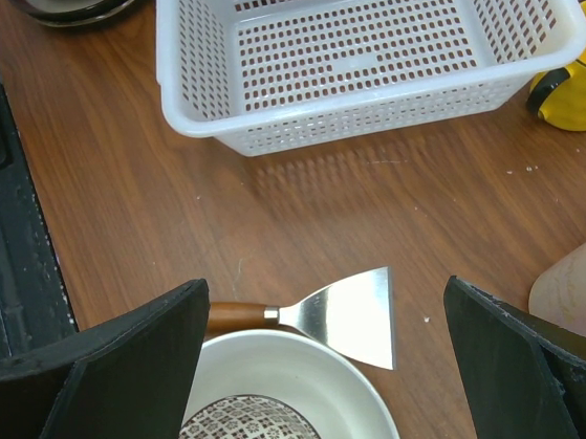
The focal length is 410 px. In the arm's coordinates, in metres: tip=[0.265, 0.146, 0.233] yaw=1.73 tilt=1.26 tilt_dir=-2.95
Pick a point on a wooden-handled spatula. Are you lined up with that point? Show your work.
Wooden-handled spatula: at (347, 315)
Spot straight below the gripper: (352, 354)
Offset right in the picture ~ -0.004 m
Offset up in the picture ~ 0.033 m
Picture right, in the arm's axes = (cos(yaw), sin(yaw)) = (cos(1.73), sin(1.73)) = (-0.159, 0.987)
Picture up, in the arm's axes = (-sin(yaw), cos(yaw)) = (-0.987, -0.159)
Move = offset right * picture right + offset up * picture up = -0.004 * (-0.159, 0.987) + 0.033 * (-0.987, -0.159) = (-0.032, -0.009) m
Goal = tip + move = (0.265, 0.146) + (-0.032, -0.009) = (0.233, 0.137) m
Distance to move = sqrt((-0.032)**2 + (-0.009)**2) = 0.033 m
Lined up (within 0.02 m)? 0.033 >= 0.02, so no
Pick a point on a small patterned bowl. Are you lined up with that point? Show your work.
Small patterned bowl: at (247, 438)
Spot straight below the gripper: (352, 354)
Offset right in the picture ~ -0.070 m
Offset up in the picture ~ -0.062 m
Picture right, in the arm's axes = (cos(yaw), sin(yaw)) = (cos(1.73), sin(1.73)) = (-0.159, 0.987)
Picture up, in the arm's axes = (-sin(yaw), cos(yaw)) = (-0.987, -0.159)
Move = offset right * picture right + offset up * picture up = -0.070 * (-0.159, 0.987) + (-0.062) * (-0.987, -0.159) = (0.072, -0.059) m
Goal = tip + move = (0.265, 0.146) + (0.072, -0.059) = (0.337, 0.087) m
Distance to move = sqrt(0.072**2 + (-0.059)**2) = 0.093 m
Lined up (within 0.02 m)? 0.093 >= 0.02, so no
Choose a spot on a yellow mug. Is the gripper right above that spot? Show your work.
Yellow mug: at (578, 95)
Spot straight below the gripper: (352, 354)
Offset right in the picture ~ 0.202 m
Offset up in the picture ~ 0.208 m
Picture right, in the arm's axes = (cos(yaw), sin(yaw)) = (cos(1.73), sin(1.73)) = (-0.159, 0.987)
Picture up, in the arm's axes = (-sin(yaw), cos(yaw)) = (-0.987, -0.159)
Move = offset right * picture right + offset up * picture up = 0.202 * (-0.159, 0.987) + 0.208 * (-0.987, -0.159) = (-0.237, 0.166) m
Goal = tip + move = (0.265, 0.146) + (-0.237, 0.166) = (0.028, 0.312) m
Distance to move = sqrt((-0.237)**2 + 0.166**2) = 0.289 m
Lined up (within 0.02 m)? 0.289 >= 0.02, so no
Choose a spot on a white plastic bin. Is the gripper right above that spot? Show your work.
White plastic bin: at (273, 64)
Spot straight below the gripper: (352, 354)
Offset right in the picture ~ -0.083 m
Offset up in the picture ~ 0.316 m
Picture right, in the arm's axes = (cos(yaw), sin(yaw)) = (cos(1.73), sin(1.73)) = (-0.159, 0.987)
Picture up, in the arm's axes = (-sin(yaw), cos(yaw)) = (-0.987, -0.159)
Move = offset right * picture right + offset up * picture up = -0.083 * (-0.159, 0.987) + 0.316 * (-0.987, -0.159) = (-0.299, -0.132) m
Goal = tip + move = (0.265, 0.146) + (-0.299, -0.132) = (-0.034, 0.014) m
Distance to move = sqrt((-0.299)**2 + (-0.132)**2) = 0.327 m
Lined up (within 0.02 m)? 0.327 >= 0.02, so no
